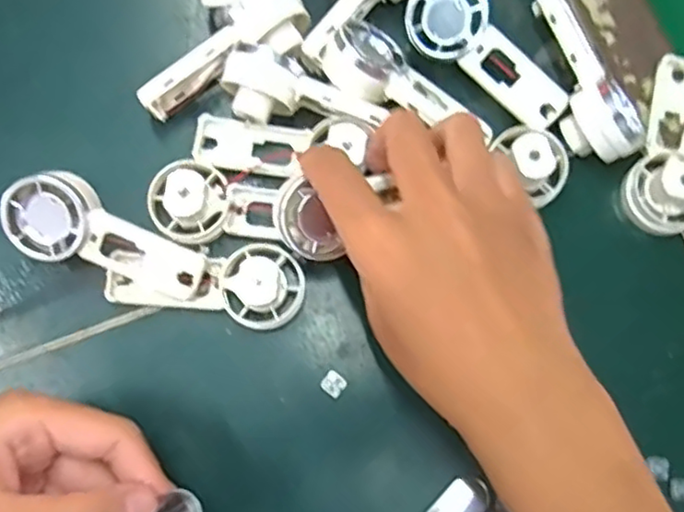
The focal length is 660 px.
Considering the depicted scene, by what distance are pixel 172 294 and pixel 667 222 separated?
24.2cm

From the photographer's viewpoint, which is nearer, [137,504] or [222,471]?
[137,504]

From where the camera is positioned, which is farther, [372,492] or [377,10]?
[377,10]

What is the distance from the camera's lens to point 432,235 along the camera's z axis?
24.8 centimetres

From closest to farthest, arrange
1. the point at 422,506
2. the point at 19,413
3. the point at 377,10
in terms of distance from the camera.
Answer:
the point at 19,413, the point at 422,506, the point at 377,10

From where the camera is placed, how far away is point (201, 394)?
0.316 metres

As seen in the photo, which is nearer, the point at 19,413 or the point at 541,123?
the point at 19,413

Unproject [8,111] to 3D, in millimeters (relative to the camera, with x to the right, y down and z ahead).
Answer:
(-174, -75, 342)

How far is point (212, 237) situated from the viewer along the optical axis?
0.322 m

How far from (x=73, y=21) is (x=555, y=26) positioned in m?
0.254

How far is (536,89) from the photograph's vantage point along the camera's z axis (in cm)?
33.0

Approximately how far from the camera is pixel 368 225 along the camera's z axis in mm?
252

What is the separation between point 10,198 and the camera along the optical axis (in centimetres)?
29.7

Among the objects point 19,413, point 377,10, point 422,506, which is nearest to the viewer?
point 19,413

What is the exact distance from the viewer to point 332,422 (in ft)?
1.024

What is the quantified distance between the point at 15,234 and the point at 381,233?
172 millimetres

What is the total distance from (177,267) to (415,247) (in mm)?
120

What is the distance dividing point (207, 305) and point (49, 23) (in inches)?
7.07

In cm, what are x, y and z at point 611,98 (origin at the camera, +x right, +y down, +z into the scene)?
(12.8, -7.5, 31.4)

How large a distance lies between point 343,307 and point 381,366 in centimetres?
3.5

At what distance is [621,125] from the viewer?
313 millimetres

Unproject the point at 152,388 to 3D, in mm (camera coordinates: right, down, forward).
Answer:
(-92, 64, 317)

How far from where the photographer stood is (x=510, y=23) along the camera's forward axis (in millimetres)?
359
